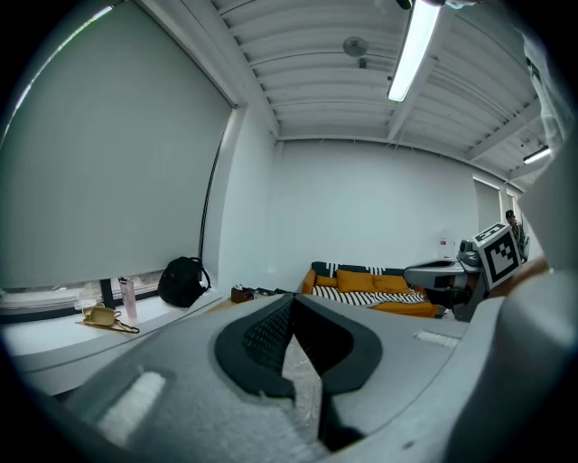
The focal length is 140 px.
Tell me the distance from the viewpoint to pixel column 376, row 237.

1.862 m

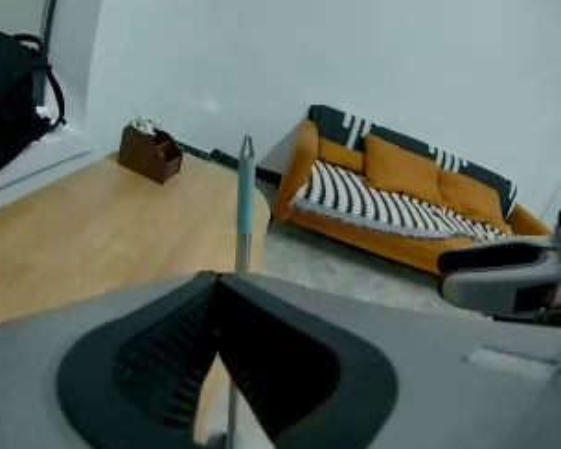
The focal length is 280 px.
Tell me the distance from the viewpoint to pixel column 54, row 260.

0.380 m

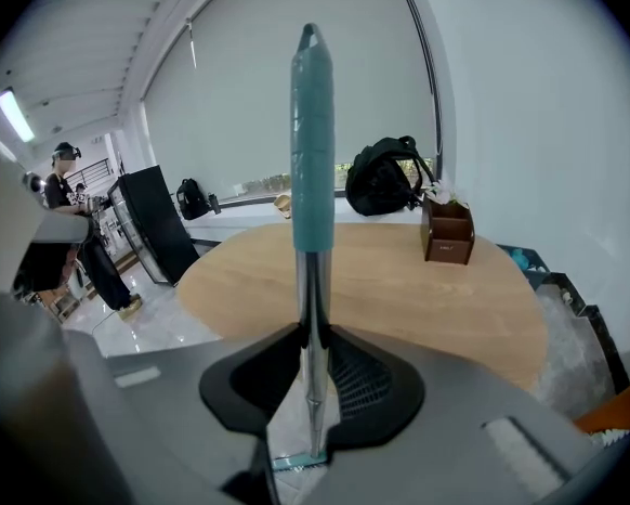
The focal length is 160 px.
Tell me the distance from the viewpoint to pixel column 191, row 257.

1.434 m

